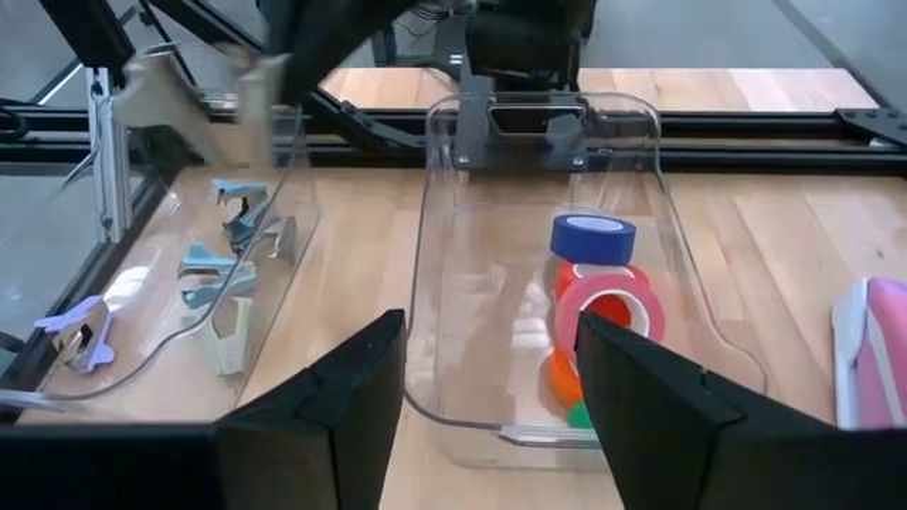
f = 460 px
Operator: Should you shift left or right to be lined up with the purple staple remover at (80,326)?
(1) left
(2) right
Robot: 1
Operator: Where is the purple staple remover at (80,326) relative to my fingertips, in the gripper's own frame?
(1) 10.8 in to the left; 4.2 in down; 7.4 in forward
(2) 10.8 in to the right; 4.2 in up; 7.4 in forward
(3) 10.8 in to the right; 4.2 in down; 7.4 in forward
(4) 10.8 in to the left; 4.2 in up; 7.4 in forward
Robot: 1
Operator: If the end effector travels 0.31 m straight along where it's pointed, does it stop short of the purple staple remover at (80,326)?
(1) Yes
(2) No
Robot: 2
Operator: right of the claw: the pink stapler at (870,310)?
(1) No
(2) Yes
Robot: 2
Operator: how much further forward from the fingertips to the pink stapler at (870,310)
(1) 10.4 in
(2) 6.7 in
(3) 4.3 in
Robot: 2
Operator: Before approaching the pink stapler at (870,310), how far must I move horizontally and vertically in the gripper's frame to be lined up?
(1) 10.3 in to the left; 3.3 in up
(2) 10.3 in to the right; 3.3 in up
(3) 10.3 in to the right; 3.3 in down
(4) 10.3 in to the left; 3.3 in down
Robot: 3
